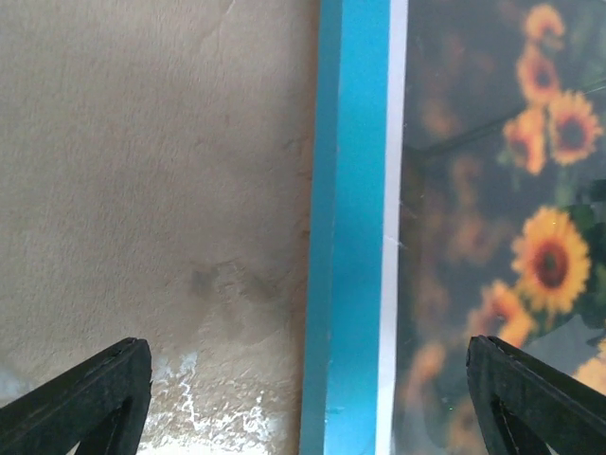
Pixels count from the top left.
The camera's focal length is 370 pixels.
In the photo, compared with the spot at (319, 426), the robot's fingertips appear higher.
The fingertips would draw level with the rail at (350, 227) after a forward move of 4.3 cm.
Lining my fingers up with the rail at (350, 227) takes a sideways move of 1.4 cm right.
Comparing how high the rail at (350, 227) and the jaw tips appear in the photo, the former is higher.
